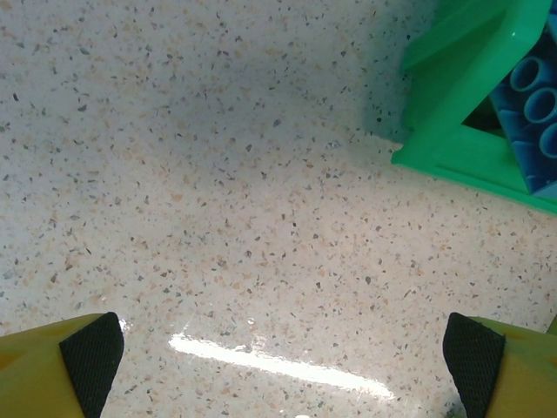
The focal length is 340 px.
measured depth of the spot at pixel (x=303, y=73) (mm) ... 169
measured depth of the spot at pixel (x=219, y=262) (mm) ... 172
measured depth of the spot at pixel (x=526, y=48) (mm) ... 103
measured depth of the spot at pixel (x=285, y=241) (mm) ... 176
